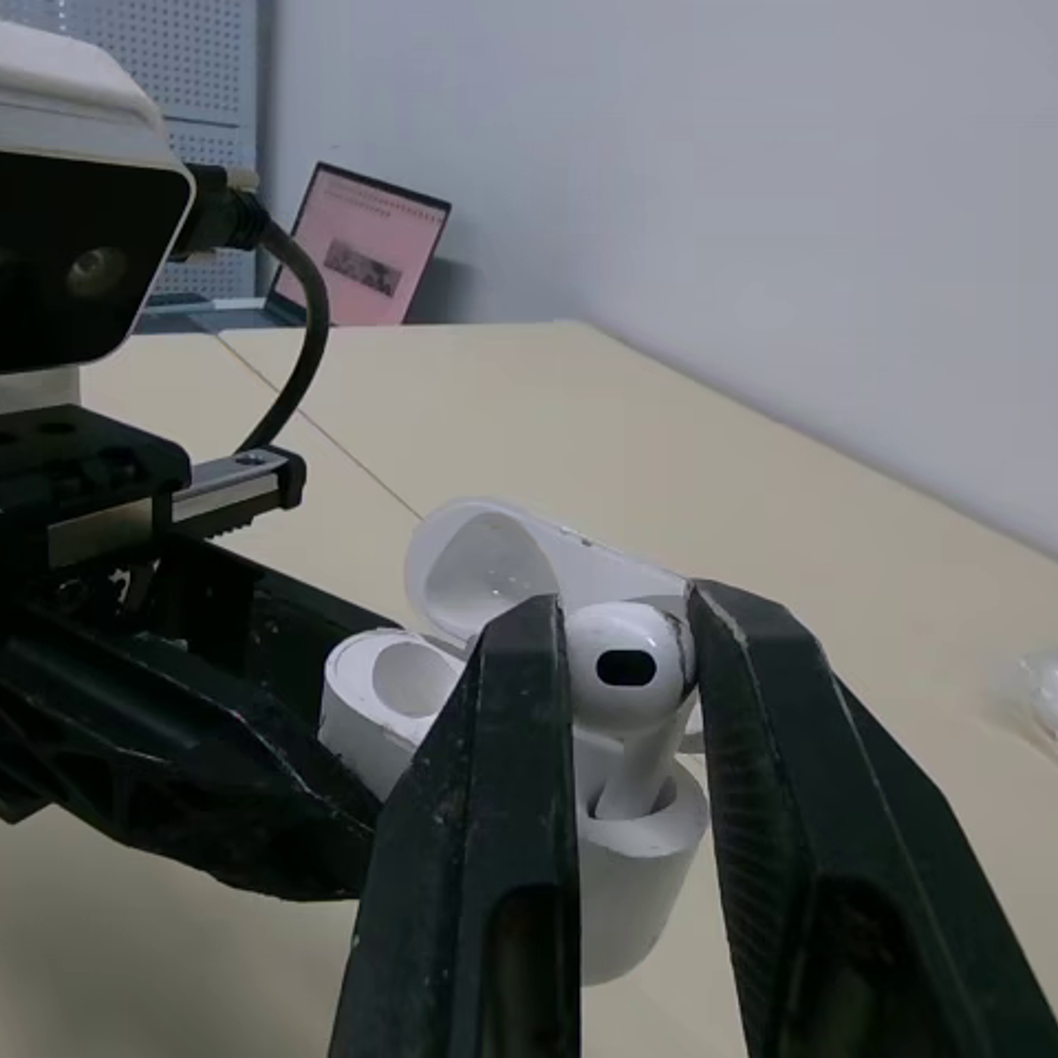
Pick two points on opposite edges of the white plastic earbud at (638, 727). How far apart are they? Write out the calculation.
Physical size ≈ 2.5 cm
Edges: (624, 602), (649, 813)
Size in pixels = √((649 − 624)² + (813 − 602)²) = 212 px
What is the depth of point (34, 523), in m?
0.118
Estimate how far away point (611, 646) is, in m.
0.093
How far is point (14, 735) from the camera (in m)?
0.114
